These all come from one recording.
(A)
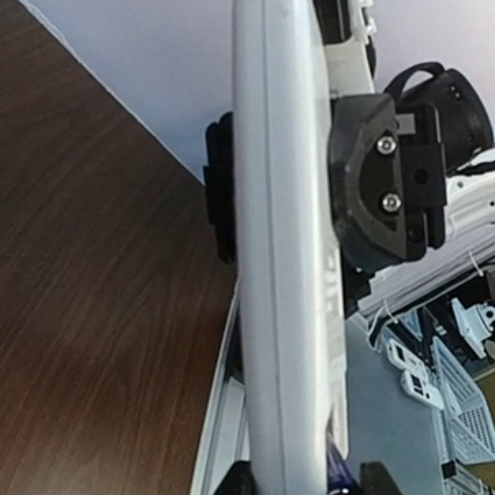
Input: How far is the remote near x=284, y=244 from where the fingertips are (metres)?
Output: 0.054 meters
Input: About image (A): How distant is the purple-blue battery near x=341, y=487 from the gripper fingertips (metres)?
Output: 0.014 meters
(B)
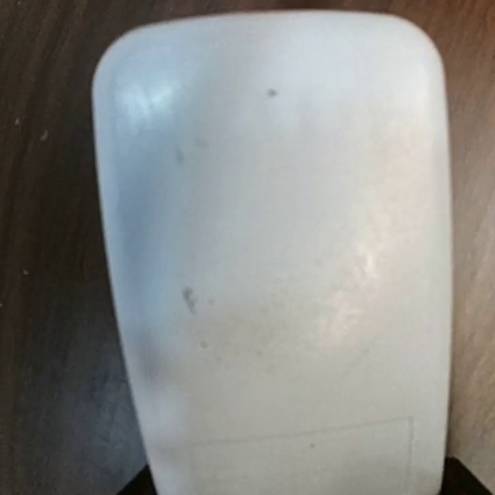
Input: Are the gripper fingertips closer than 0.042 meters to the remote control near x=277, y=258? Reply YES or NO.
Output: NO
